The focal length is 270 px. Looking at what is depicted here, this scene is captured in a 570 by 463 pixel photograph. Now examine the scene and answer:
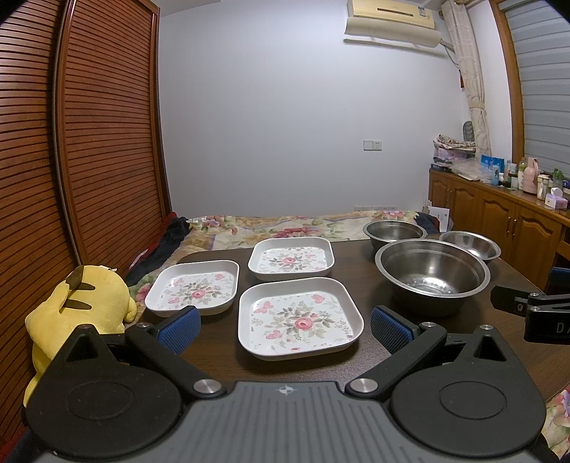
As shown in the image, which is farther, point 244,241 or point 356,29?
point 356,29

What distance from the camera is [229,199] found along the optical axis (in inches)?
86.17

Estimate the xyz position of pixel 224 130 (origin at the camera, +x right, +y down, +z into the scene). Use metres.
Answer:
(-0.520, -0.944, 1.966)

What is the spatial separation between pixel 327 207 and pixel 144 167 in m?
1.525

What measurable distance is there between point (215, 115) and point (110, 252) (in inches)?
61.13

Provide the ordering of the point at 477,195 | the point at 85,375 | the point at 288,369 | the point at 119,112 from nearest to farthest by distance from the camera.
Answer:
1. the point at 85,375
2. the point at 288,369
3. the point at 119,112
4. the point at 477,195

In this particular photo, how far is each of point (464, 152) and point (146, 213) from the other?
2.289 m

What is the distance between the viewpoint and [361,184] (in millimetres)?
2151

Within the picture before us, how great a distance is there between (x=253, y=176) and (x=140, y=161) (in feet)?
3.831

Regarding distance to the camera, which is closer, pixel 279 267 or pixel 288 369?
pixel 288 369

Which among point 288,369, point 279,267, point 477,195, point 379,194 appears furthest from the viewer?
point 379,194

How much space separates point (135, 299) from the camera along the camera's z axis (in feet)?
2.329

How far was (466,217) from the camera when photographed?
159.7 cm

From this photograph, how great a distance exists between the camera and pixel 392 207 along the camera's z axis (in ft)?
7.299

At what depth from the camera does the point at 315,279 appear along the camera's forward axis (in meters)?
0.382

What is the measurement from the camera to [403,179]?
2.126 m

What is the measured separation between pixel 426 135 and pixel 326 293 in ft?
7.299

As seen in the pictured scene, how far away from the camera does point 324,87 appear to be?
1.844 m

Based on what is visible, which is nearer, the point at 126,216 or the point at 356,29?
the point at 126,216

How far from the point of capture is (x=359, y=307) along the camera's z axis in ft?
1.123

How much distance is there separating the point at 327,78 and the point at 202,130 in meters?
1.104

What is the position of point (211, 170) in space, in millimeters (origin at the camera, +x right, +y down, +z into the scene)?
(-652, -635, 2091)

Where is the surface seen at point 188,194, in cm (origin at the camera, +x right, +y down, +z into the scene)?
(-87.4, -45.6, 216.5)
